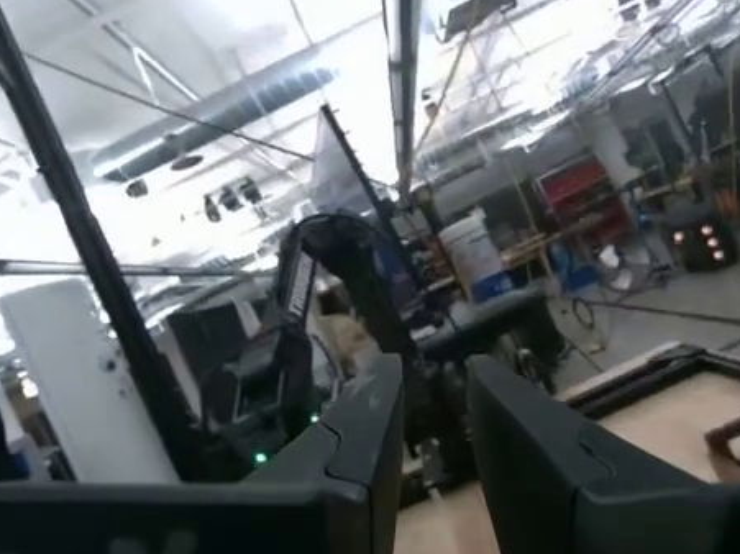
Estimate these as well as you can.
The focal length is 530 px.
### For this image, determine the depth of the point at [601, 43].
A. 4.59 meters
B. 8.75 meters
A

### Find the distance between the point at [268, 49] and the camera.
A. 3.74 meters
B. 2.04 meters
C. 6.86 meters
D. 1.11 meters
A

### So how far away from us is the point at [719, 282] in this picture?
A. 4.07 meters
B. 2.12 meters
A

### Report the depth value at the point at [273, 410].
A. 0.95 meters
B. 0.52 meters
B

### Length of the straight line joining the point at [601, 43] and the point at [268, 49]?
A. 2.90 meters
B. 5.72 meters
A

